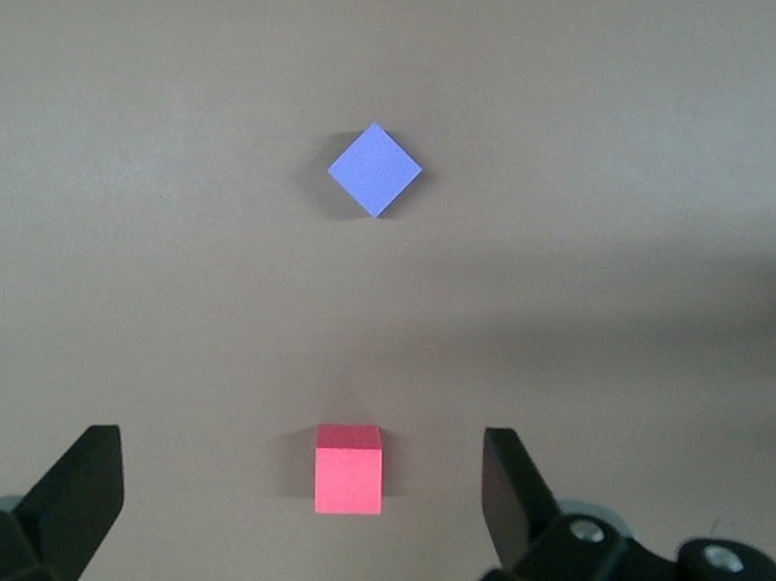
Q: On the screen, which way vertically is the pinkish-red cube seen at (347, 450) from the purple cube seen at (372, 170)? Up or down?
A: down
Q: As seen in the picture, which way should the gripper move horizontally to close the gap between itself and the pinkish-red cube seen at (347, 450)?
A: right
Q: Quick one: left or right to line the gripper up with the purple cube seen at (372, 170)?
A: right
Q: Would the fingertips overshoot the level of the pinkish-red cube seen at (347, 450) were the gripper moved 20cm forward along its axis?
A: no
